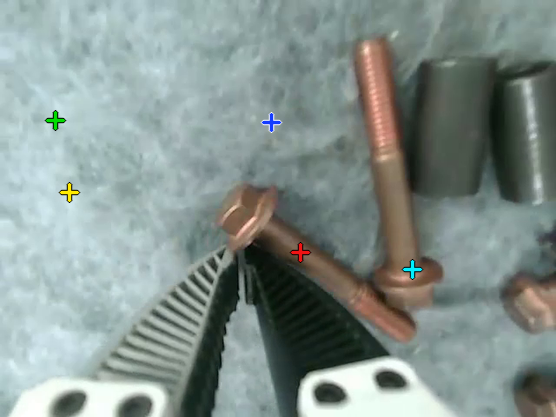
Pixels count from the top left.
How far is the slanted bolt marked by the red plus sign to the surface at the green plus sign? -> ~3.0 inches.
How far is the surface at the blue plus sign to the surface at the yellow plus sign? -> ~2.4 inches.
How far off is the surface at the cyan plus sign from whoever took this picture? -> ~4.5 inches.
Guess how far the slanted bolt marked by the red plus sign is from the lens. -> ~4.5 inches.
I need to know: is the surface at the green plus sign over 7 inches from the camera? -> No.
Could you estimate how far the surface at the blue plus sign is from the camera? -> ~4.3 inches.
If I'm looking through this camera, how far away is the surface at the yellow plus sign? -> ~4.4 inches.
